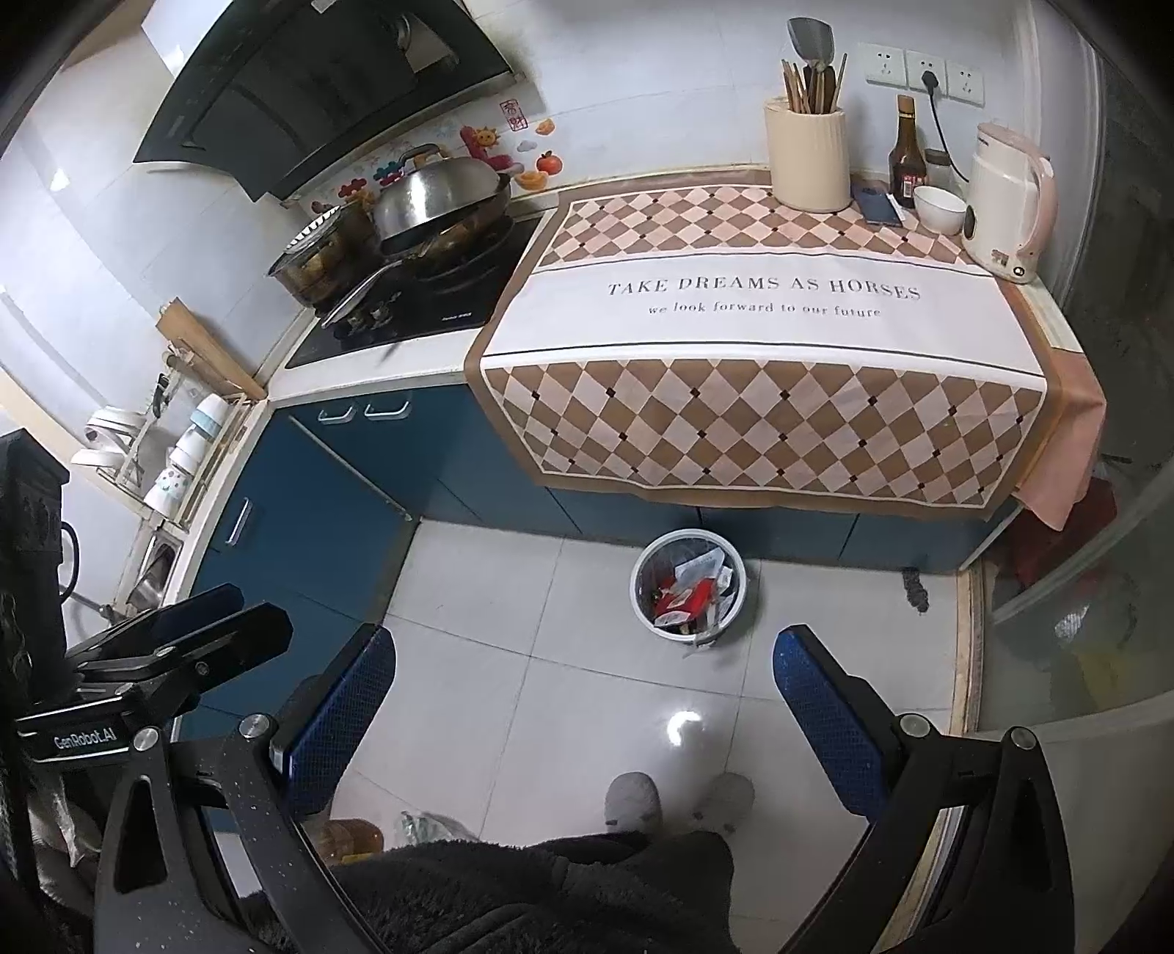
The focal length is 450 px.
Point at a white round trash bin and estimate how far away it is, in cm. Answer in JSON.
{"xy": [658, 564], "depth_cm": 109.5}
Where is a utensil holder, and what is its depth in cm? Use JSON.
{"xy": [805, 147], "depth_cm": 56.3}
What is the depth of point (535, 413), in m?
0.750
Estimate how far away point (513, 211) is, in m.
0.988
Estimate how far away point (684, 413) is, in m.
0.664
